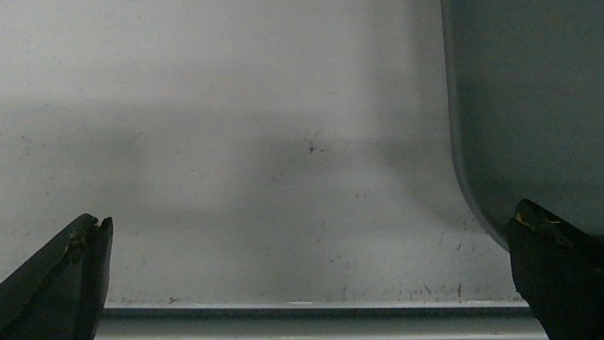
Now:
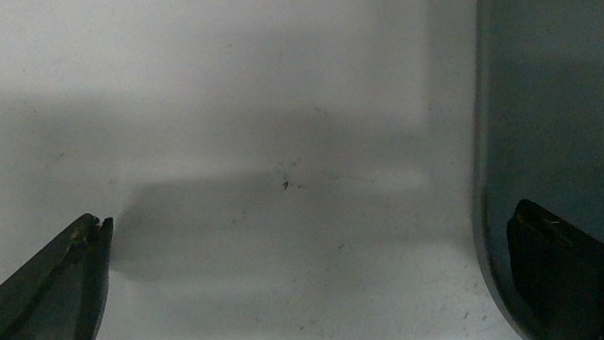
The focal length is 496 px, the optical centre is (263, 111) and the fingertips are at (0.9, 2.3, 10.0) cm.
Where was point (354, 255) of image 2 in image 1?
[367, 202]
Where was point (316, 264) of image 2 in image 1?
[339, 210]
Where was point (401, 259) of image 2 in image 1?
[404, 204]
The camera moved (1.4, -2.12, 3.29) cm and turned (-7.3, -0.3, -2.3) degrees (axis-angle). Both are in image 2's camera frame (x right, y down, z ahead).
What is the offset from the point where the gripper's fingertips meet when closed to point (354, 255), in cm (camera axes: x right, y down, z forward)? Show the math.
Match in image 1: (367, 202)
Lens distortion: small
Without the rotation = (367, 202) rotated by (7.3, 0.3, 2.3) degrees = (366, 142)
Disparity in y = 142 - 255 = -113 px
Pixels from centre = 142 - 111 = 31 px
Depth = (focal length * move down - pixels from centre * move ahead) / disparity = (496 * (-2.12) - 31 * 3.29) / (-113) = (-1051.52 - 101.99) / (-113) = -1153.51 / (-113) = 10.2 cm
Right of the camera = (x - centre x) * depth / focal length = (354 - 263) * 10.2 / 496 = 1.9 cm
Down from the camera = (y - centre y) * depth / focal length = (255 - 111) * 10.2 / 496 = 3.0 cm
From the fingertips = (right, down, depth) - fingertips = (1.9, 3.0, 10.2) - (0.9, 2.3, 10.0) = (1.0, 0.7, 0.2) cm
Between the fingers? yes
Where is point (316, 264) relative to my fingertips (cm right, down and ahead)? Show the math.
Match in image 1: (339, 210)
Lens distortion: small
Without the rotation = (339, 210) rotated by (7.3, 0.3, 2.3) degrees = (338, 149)
Disparity in y = 149 - 264 = -115 px
Pixels from centre = 149 - 111 = 38 px
Depth = (focal length * move down - pixels from centre * move ahead) / disparity = (496 * (-2.12) - 38 * 3.29) / (-115) = (-1051.52 - 125.02) / (-115) = -1176.54 / (-115) = 10.2 cm
Right of the camera = (x - centre x) * depth / focal length = (316 - 263) * 10.2 / 496 = 1.1 cm
Down from the camera = (y - centre y) * depth / focal length = (264 - 111) * 10.2 / 496 = 3.1 cm
From the fingertips = (right, down, depth) - fingertips = (1.1, 3.1, 10.2) - (0.9, 2.3, 10.0) = (0.2, 0.8, 0.2) cm
Between the fingers? yes
